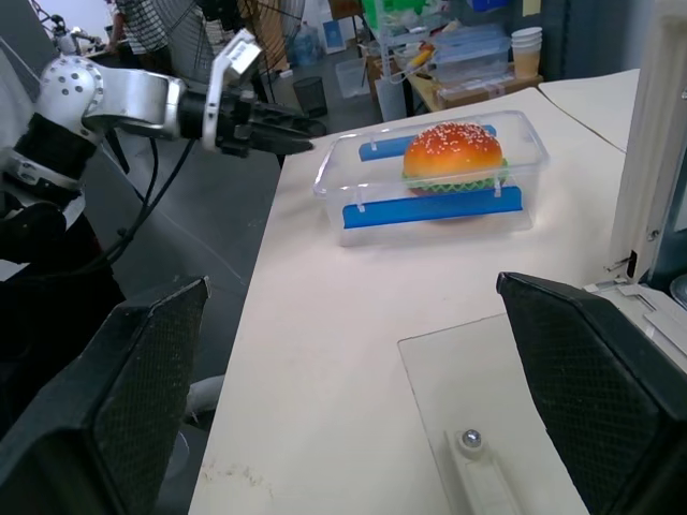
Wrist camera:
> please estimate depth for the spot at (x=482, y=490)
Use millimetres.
199
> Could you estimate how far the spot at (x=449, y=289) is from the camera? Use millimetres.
327
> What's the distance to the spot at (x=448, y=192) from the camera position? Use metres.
0.356
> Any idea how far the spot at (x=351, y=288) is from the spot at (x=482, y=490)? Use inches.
7.3
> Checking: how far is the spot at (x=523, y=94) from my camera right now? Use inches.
23.2
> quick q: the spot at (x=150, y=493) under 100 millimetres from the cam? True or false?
True.
